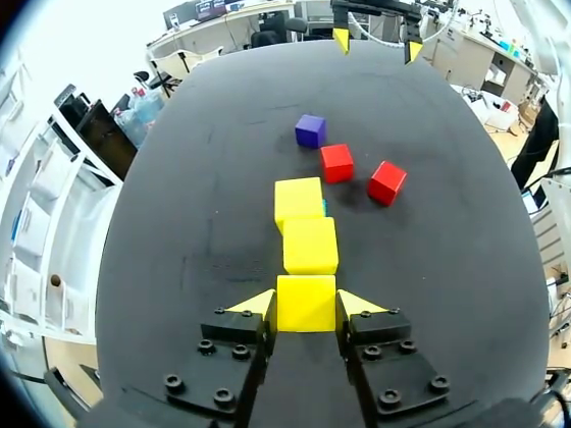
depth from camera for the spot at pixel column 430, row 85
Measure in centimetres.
The camera is 31.9 centimetres from the spot at pixel column 430, row 85.

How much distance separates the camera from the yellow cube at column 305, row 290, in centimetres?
It's 11.1 centimetres away.

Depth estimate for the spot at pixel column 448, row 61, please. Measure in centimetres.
Approximately 106.6 centimetres.

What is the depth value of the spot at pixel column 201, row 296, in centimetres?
I'd estimate 20.9 centimetres.

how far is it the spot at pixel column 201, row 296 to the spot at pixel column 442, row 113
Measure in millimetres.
Estimated: 461 millimetres.

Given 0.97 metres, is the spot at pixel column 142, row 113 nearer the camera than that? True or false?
false

